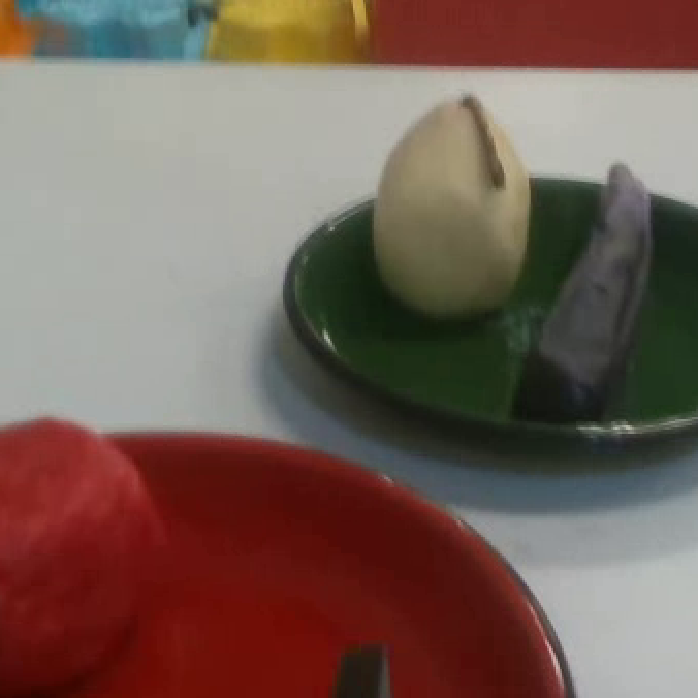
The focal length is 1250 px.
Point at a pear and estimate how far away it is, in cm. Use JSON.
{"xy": [453, 191], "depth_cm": 51.0}
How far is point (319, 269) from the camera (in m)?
0.538
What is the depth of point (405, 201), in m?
0.516
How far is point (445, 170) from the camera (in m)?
0.511
